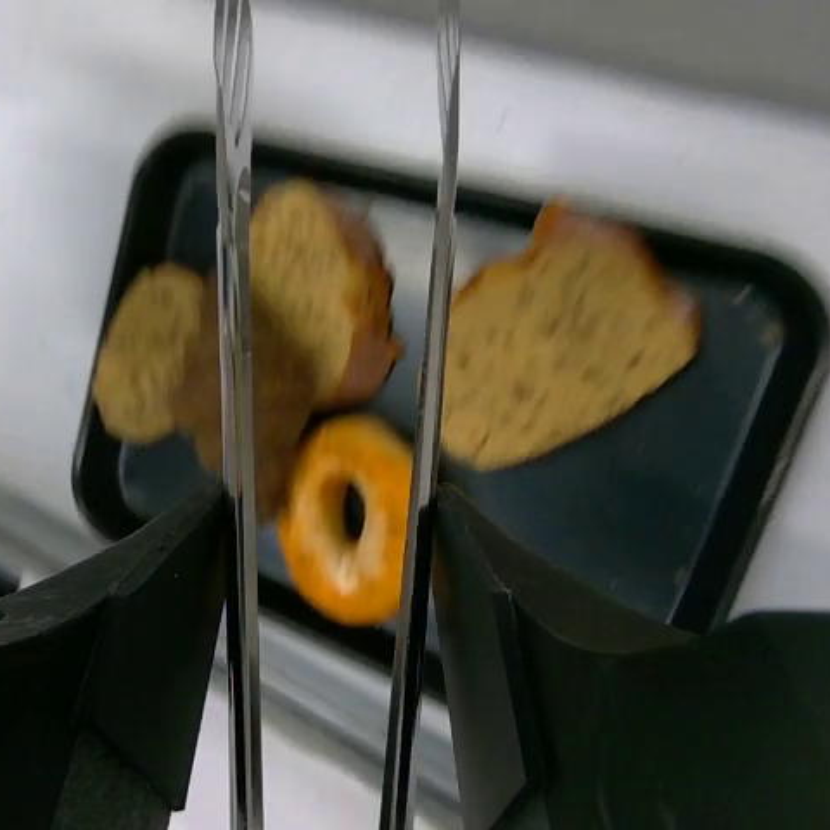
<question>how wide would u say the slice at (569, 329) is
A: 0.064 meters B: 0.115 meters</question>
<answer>B</answer>
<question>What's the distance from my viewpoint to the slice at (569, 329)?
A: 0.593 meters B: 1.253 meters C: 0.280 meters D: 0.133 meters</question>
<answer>C</answer>
